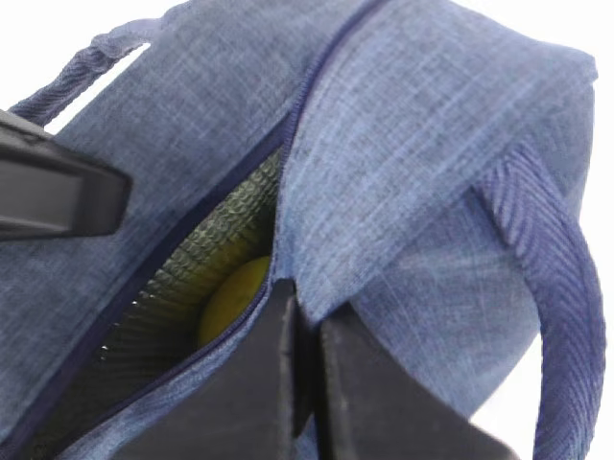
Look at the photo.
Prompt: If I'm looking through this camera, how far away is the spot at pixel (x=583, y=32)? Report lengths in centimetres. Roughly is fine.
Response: Around 35 centimetres

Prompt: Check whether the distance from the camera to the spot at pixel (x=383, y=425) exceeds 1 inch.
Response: Yes

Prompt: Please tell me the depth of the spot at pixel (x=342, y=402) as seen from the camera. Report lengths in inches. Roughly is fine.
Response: Around 3 inches

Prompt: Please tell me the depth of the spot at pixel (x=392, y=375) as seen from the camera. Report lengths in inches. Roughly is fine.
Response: Around 3 inches

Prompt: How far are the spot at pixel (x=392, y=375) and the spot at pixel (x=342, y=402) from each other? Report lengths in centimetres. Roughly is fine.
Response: Around 1 centimetre

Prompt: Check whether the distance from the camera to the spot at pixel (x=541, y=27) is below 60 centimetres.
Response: Yes

